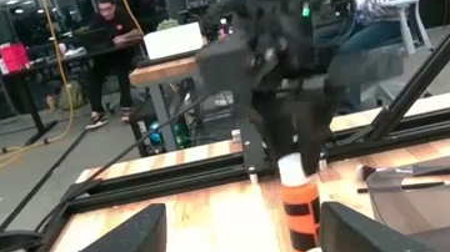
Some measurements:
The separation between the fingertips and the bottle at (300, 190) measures 25.8 cm.
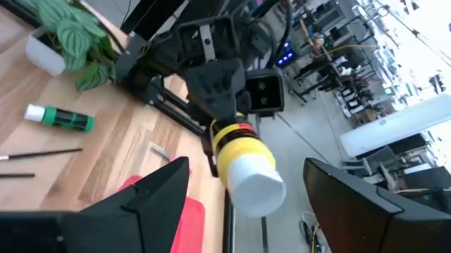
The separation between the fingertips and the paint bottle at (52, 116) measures 42.0 cm.
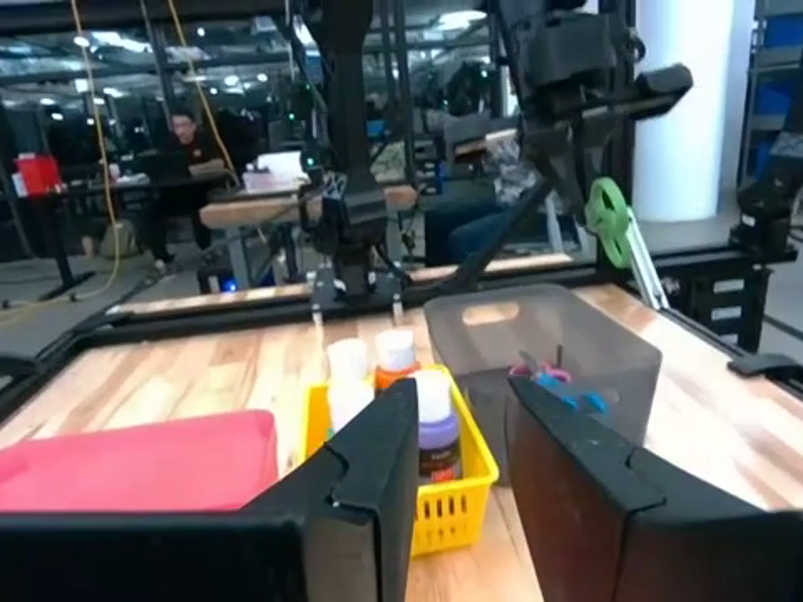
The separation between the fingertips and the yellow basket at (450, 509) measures 22.1 cm.
